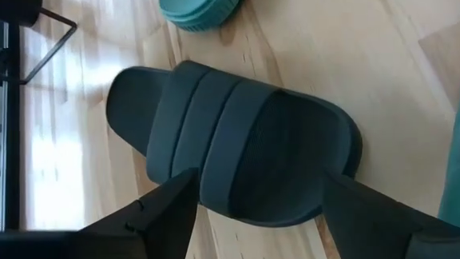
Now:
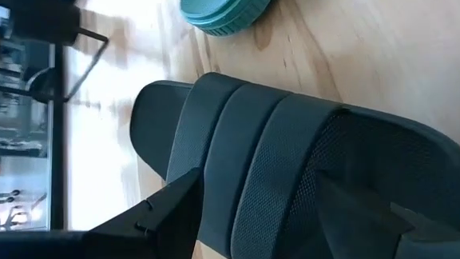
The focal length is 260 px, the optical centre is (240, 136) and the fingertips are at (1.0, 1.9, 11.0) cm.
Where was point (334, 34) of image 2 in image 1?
[281, 39]
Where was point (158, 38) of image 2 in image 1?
[131, 28]
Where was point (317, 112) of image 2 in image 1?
[263, 92]
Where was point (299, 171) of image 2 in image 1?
[248, 134]
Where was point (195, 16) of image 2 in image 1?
[172, 13]
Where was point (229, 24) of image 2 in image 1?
[201, 23]
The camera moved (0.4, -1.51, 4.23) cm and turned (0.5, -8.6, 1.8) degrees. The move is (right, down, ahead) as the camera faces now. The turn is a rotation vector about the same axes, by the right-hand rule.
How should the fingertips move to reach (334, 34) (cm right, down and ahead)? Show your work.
Match in image 1: (281, 39)
Lens distortion: small
Corrected for the turn = (281, 39) rotated by (-0.5, 8.6, -1.8) degrees = (319, 36)
Disparity in x = 319 - 334 = -15 px
Pixels from centre = 319 - 240 = 79 px
Depth = (focal length * move right - pixels from centre * move ahead) / disparity = (260 * 0.4 - 79 * 4.23) / (-15) = (104 - 334.17) / (-15) = -230.17 / (-15) = 15.3 cm
Right of the camera = (x - centre x) * depth / focal length = (334 - 240) * 15.3 / 260 = 5.5 cm
Down from the camera = (y - centre y) * depth / focal length = (34 - 136) * 15.3 / 260 = -6.0 cm
Offset = (right, down, depth) - fingertips = (5.5, -6.0, 15.3) - (1.0, 1.9, 11.0) = (4.5, -7.9, 4.3) cm
If I closed now, would that point be between the fingertips? no
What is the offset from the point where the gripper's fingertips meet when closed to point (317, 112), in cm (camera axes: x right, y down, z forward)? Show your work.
Match in image 1: (263, 92)
Lens distortion: small
Corrected for the turn = (263, 92) rotated by (-0.5, 8.6, -1.8) degrees = (302, 92)
Disparity in y = 92 - 112 = -20 px
Pixels from centre = 92 - 136 = -44 px
Depth = (focal length * move down - pixels from centre * move ahead) / disparity = (260 * (-1.51) - (-44) * 4.23) / (-20) = (-392.6 - (-186.12)) / (-20) = -206.48 / (-20) = 10.3 cm
Right of the camera = (x - centre x) * depth / focal length = (317 - 240) * 10.3 / 260 = 3.1 cm
Down from the camera = (y - centre y) * depth / focal length = (112 - 136) * 10.3 / 260 = -1.0 cm
Offset = (right, down, depth) - fingertips = (3.1, -1.0, 10.3) - (1.0, 1.9, 11.0) = (2.1, -2.9, -0.7) cm
If I closed now, would that point be between the fingertips? no
